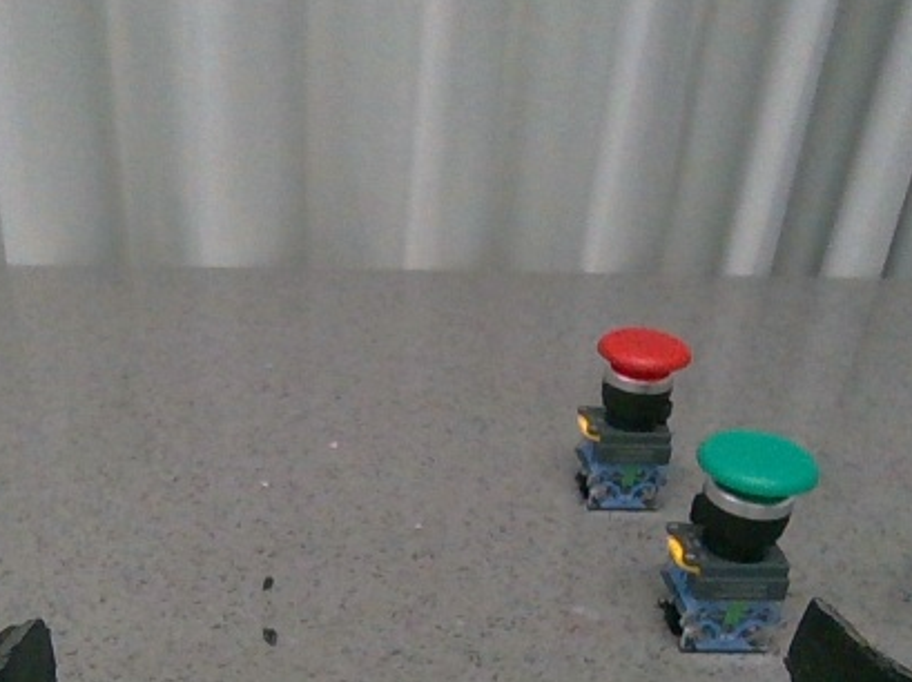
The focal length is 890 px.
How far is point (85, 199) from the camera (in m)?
0.703
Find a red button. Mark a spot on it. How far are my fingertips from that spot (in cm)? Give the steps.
Where the fingertips would meet: at (402, 642), depth ≈ 10.2 cm
Red button: at (641, 353), depth ≈ 37.0 cm
Forward = object depth - fingertip depth = 37.0 - 10.2 = 26.8 cm
Right of the fingertips ≈ 12.3 cm
Down from the fingertips ≈ -6.4 cm
Distance = √(forward² + right² + down²) = √(26.8² + 12.3² + (-6.4)²) = 30.2 cm
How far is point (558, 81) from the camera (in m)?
0.655
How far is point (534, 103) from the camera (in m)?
0.663
